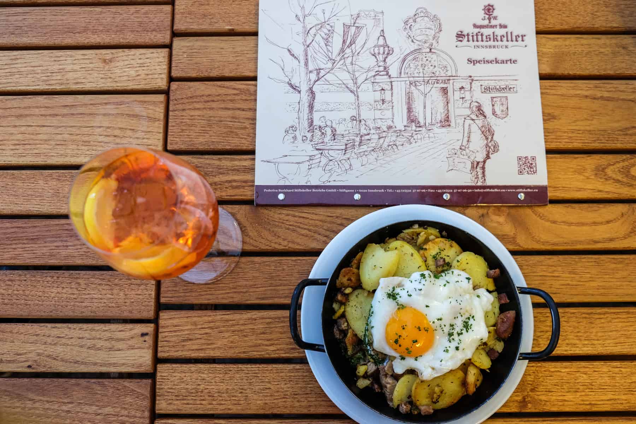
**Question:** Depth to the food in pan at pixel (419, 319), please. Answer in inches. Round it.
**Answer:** Approximately 20 in

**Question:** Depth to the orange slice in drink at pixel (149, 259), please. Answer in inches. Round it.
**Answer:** Approximately 18 in

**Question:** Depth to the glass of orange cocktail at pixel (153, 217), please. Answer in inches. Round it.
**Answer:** Approximately 18 in

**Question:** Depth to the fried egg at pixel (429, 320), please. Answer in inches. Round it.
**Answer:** Approximately 21 in

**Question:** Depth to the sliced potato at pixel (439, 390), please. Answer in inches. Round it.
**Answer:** Approximately 21 in

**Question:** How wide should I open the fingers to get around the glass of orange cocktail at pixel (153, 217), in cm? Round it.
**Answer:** Approximately 11 cm

